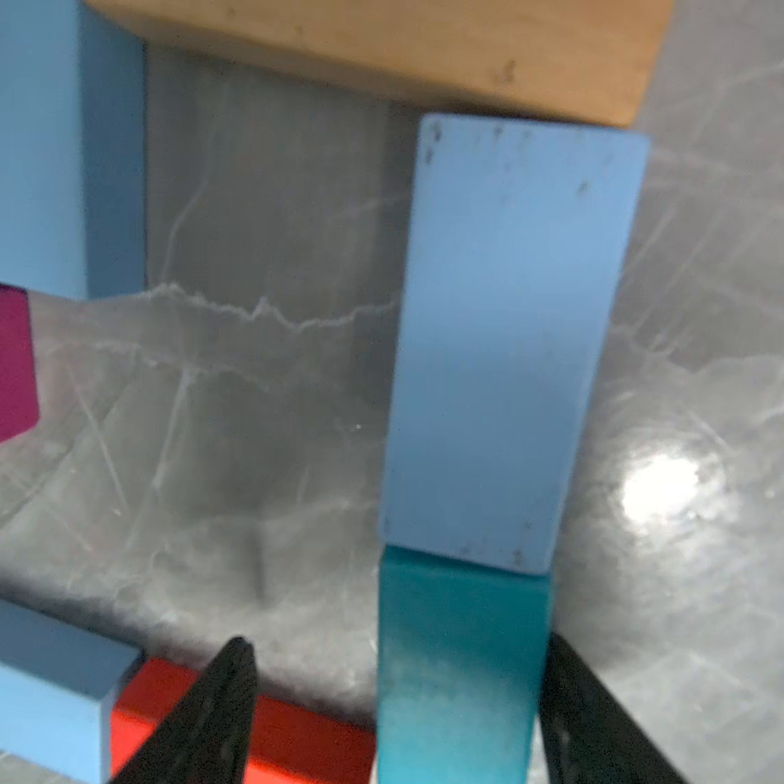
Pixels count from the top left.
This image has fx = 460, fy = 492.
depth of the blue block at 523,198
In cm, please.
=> 5.9 cm
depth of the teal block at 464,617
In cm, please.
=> 7.7 cm
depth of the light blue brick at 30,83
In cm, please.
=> 6.6 cm
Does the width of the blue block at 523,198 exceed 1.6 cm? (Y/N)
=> Y
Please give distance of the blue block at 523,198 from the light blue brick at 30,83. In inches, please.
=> 2.8 in
